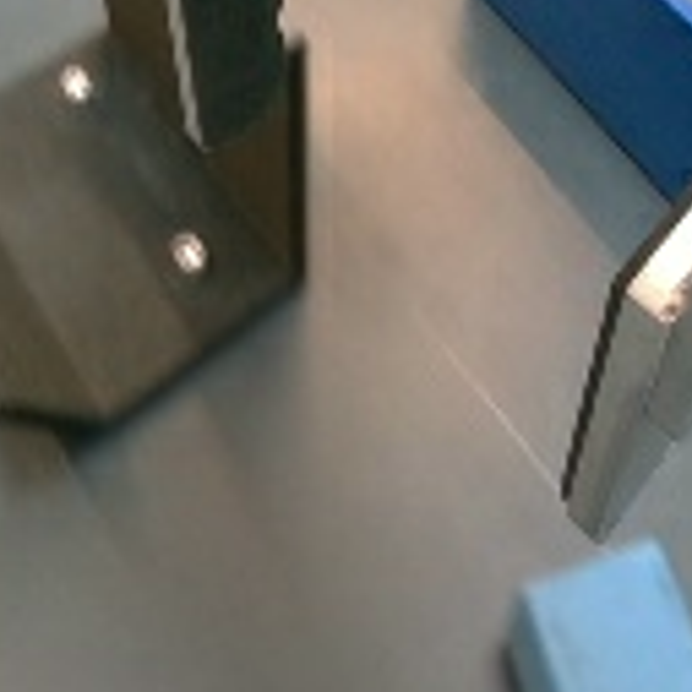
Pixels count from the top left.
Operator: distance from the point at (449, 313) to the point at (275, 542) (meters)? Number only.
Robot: 0.086
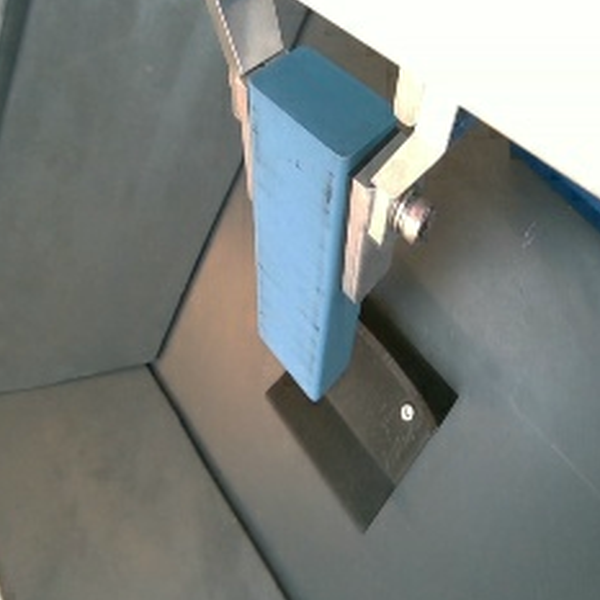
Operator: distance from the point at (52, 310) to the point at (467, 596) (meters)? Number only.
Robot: 0.454
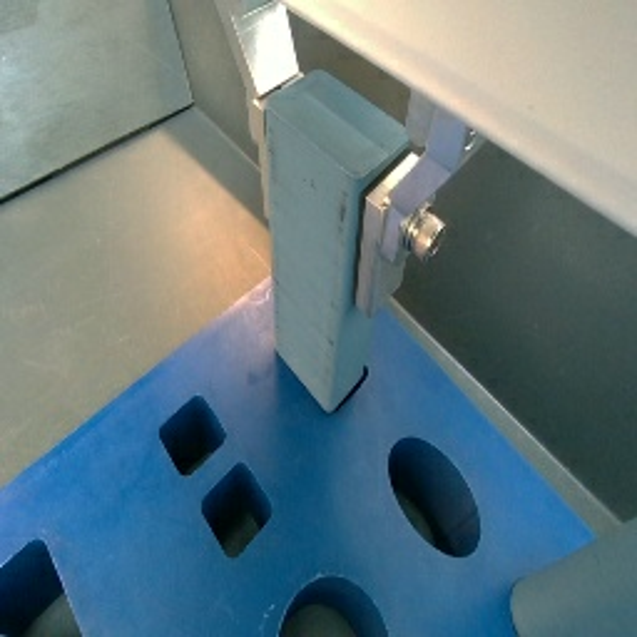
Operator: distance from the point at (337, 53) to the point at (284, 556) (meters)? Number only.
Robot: 0.241
